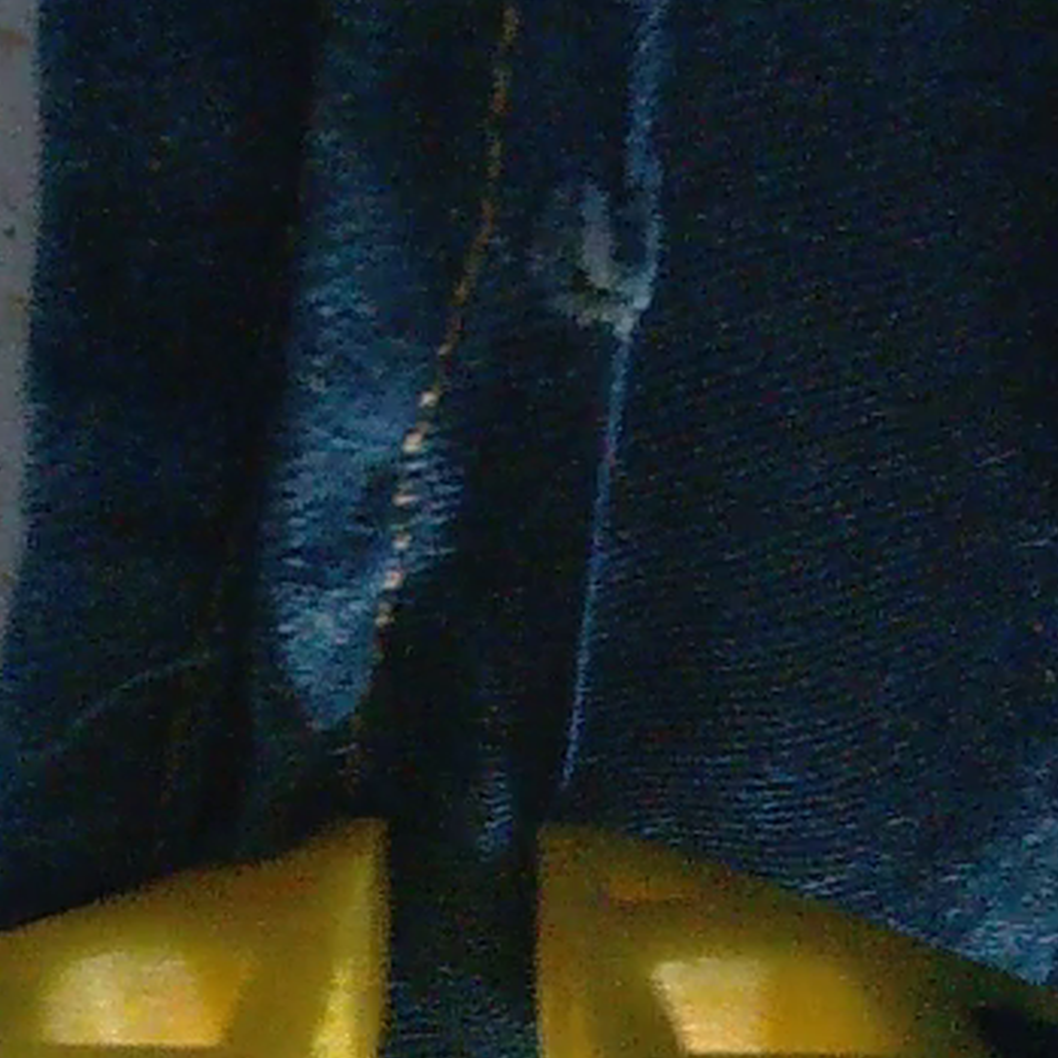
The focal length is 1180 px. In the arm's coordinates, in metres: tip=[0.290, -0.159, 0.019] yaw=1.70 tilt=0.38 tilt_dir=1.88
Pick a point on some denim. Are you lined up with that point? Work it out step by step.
Denim: pixel (719, 338)
Spot straight below the gripper: (455, 883)
Error right in the image ≈ 0.023 m
Error up in the image ≈ 0.041 m
Image right, in the arm's axes = (cos(yaw), sin(yaw)) = (cos(1.70), sin(1.70)) = (-0.129, 0.992)
Image up, in the arm's axes = (-sin(yaw), cos(yaw)) = (-0.992, -0.129)
Move = error right × image right + error up × image up = 0.023 × (-0.129, 0.992) + 0.041 × (-0.992, -0.129) = (-0.044, 0.018) m
Goal = tip + move = (0.290, -0.159) + (-0.044, 0.018) = (0.246, -0.141) m
Distance to move = √((-0.044)² + 0.018²) = 0.048 m
Lined up (within 0.02 m)? 0.048 ≥ 0.02, so no
